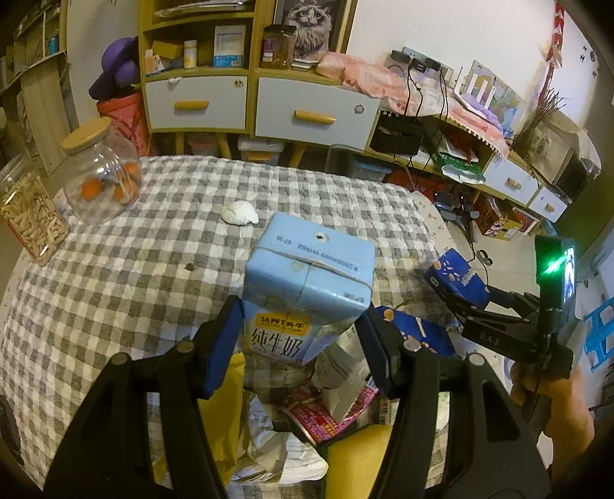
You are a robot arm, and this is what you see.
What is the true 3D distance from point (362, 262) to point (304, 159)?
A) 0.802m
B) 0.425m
A) 0.802m
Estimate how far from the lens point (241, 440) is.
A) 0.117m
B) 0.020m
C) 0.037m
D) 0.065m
A) 0.117m
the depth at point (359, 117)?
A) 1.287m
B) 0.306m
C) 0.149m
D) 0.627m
D) 0.627m
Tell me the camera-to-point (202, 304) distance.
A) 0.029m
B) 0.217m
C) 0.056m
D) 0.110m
B) 0.217m
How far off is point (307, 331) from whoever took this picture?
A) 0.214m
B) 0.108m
B) 0.108m
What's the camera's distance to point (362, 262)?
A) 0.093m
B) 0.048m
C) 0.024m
A) 0.093m
